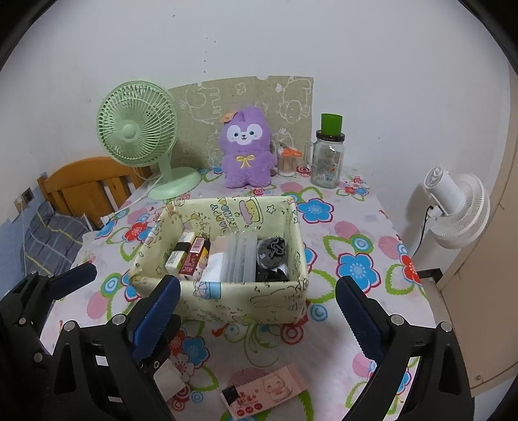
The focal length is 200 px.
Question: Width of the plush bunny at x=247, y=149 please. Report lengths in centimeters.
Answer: 12.7 cm

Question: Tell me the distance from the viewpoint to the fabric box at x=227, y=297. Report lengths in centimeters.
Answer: 18.0 cm

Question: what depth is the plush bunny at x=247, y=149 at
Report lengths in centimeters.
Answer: 46.9 cm

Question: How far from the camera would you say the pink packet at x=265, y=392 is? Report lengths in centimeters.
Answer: 15.9 cm

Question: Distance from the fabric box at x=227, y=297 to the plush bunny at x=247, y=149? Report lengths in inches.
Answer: 15.1 in

